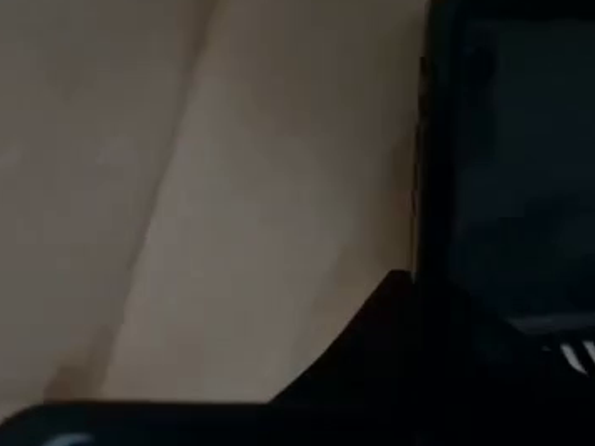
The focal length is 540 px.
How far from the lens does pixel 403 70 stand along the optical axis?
0.422 feet

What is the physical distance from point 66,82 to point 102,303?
59mm

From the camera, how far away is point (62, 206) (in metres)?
0.135

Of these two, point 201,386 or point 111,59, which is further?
point 201,386

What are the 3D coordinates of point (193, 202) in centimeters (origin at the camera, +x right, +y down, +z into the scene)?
(-2.6, -0.5, 14.0)

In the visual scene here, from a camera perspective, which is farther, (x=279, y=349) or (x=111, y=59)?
(x=279, y=349)

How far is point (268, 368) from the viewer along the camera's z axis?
17.4 cm

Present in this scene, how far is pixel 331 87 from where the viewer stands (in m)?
0.129

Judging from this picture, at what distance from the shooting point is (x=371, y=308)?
0.279 ft

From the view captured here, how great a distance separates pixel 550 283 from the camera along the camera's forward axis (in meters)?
0.155

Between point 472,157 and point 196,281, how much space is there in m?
0.081

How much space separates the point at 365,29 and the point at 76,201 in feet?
0.259

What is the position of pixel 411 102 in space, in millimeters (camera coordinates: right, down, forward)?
(29, -30, 133)

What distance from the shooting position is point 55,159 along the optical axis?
12.9cm

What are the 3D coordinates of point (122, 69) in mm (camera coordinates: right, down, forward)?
(-37, -33, 120)

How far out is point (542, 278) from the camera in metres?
0.154

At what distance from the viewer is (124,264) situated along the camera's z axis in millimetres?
146

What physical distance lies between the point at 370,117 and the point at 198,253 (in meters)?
0.058

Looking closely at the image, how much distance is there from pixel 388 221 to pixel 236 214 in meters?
0.042

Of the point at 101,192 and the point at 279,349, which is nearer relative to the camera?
the point at 101,192

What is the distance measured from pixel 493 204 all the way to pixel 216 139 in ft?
0.246
